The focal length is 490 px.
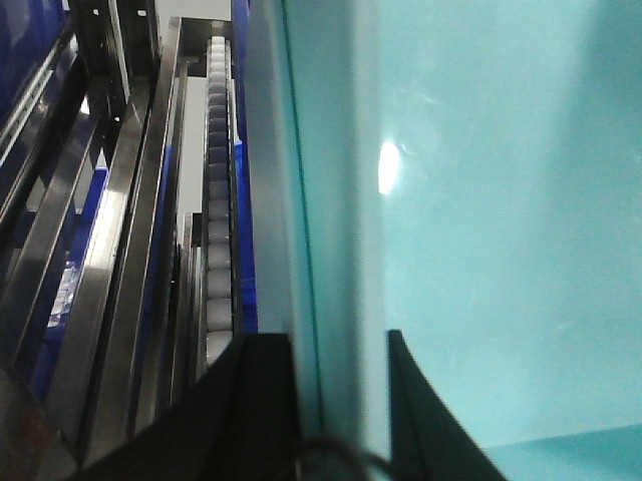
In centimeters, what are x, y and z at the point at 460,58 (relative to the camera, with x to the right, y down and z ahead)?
(5.6, -5.9, 18.5)

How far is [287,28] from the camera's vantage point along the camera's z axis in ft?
0.314

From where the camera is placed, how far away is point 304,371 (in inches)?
3.41

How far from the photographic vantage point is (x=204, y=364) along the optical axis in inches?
16.89

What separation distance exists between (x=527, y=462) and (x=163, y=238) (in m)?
0.374

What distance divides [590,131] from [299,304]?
0.570 ft

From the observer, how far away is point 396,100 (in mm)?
183

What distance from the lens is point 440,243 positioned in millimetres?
199

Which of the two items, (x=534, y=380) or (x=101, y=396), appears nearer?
(x=534, y=380)

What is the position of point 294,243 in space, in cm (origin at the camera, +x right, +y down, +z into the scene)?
(-0.3, 0.4, 9.2)

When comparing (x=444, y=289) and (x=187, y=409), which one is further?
(x=444, y=289)

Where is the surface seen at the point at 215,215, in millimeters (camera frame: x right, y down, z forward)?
(-104, -3, 555)

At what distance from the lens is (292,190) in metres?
0.095

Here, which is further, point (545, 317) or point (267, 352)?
point (545, 317)

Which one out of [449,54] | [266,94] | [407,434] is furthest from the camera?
[449,54]

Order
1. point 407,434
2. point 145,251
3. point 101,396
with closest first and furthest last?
point 407,434 → point 101,396 → point 145,251

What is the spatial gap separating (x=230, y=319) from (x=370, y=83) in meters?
0.413

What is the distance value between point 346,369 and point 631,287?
191 millimetres

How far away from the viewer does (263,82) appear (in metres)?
0.123

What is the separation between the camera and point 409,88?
183mm

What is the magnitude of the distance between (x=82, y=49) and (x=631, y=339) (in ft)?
2.278

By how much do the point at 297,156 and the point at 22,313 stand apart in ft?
1.240

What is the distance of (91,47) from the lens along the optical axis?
67.3 cm
